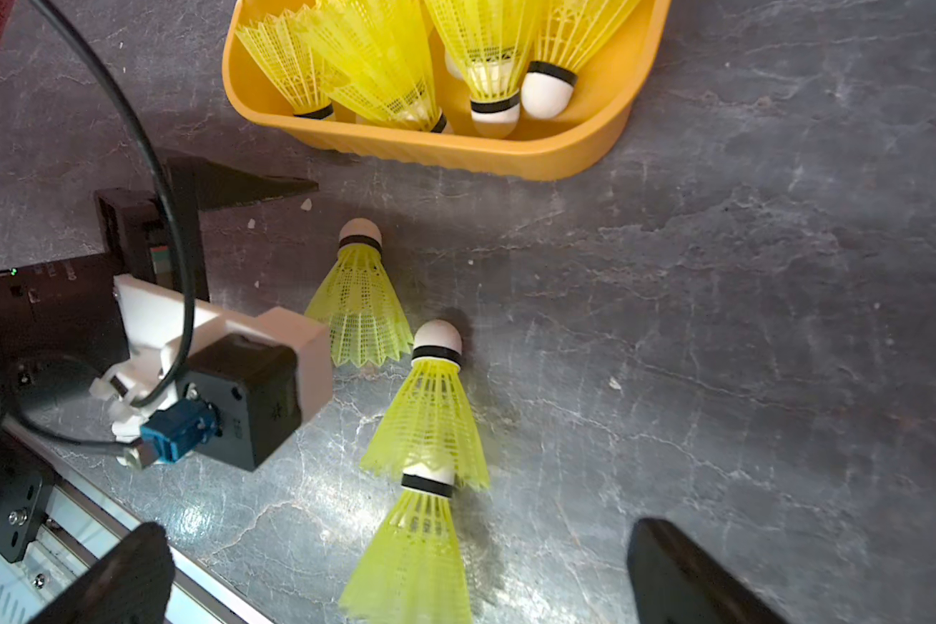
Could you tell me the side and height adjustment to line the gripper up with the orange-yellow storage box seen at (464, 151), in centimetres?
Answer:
Right 2.9 centimetres, up 3.7 centimetres
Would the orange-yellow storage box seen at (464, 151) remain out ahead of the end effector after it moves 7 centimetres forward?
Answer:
Yes
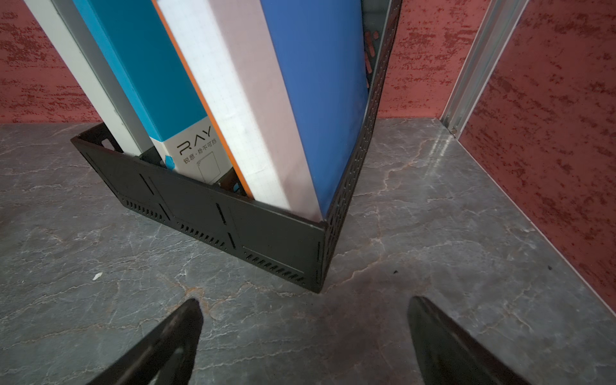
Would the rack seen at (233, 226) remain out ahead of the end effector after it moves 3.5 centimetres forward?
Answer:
Yes
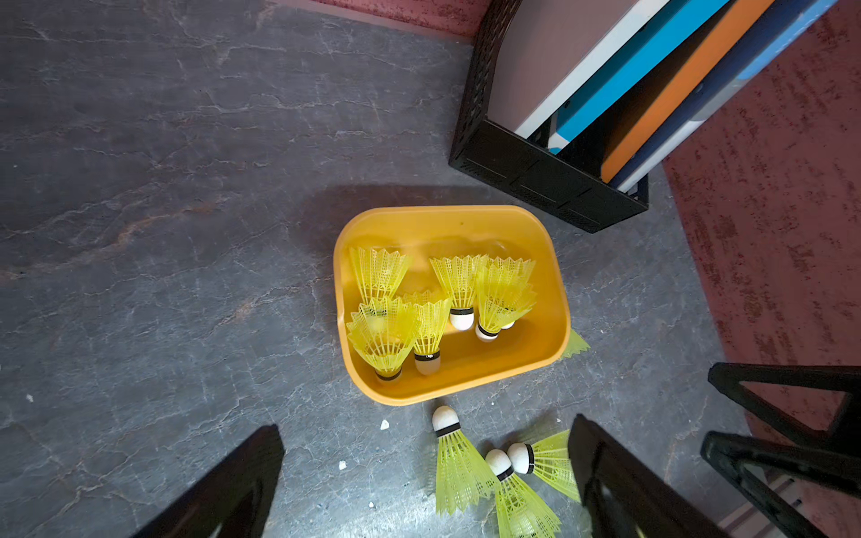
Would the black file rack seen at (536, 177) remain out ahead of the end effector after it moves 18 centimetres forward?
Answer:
Yes
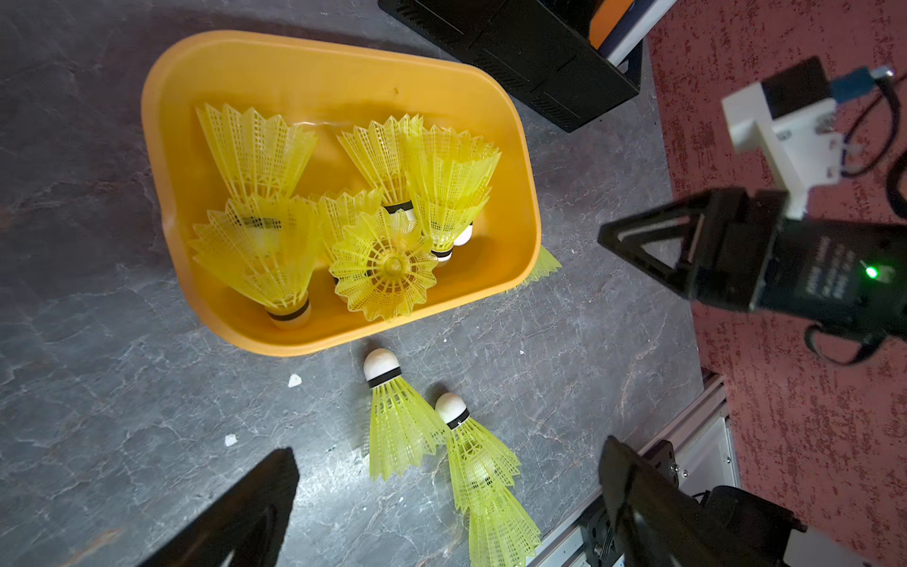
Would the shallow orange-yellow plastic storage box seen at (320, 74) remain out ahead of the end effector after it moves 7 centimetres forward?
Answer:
Yes
